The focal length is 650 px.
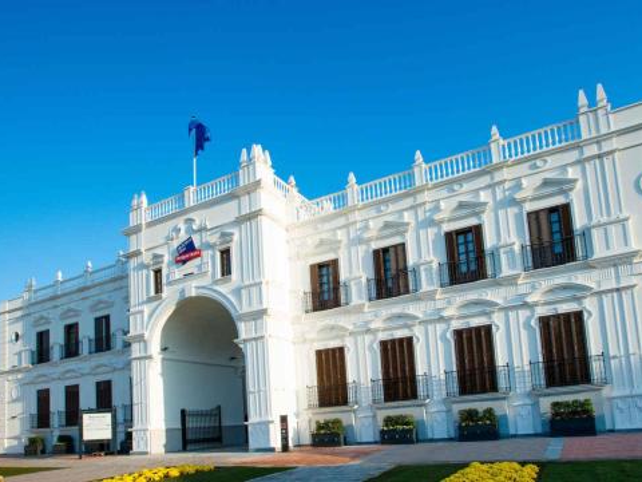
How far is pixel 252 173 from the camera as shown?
2436cm

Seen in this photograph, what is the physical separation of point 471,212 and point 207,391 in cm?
1405

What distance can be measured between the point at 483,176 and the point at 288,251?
807cm

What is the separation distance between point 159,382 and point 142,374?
0.75 metres

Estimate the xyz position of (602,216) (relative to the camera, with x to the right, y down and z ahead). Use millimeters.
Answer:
(8390, -737, 18778)

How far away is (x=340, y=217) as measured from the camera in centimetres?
2398

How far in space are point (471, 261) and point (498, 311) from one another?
74.6 inches

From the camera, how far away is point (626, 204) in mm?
18582

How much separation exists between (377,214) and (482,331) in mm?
5676

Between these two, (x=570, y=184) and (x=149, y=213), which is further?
(x=149, y=213)

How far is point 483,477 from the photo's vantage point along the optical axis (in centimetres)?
1073

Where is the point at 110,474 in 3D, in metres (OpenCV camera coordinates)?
(-5.54, 6.16, 17.40)

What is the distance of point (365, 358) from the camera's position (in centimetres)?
2234

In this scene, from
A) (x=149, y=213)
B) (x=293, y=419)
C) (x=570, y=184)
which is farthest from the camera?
(x=149, y=213)

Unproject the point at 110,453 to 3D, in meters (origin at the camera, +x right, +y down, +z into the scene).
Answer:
(-8.46, 8.55, 26.58)

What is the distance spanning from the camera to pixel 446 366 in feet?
68.0

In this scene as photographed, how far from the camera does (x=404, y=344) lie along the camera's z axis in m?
21.6

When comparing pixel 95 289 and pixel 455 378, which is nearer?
pixel 455 378

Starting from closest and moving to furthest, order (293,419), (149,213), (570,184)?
(570,184), (293,419), (149,213)

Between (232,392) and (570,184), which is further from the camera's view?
(232,392)

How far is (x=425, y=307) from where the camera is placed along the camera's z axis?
21.5 metres

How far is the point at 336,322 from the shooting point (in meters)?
23.2

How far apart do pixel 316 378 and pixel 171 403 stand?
6.61 metres
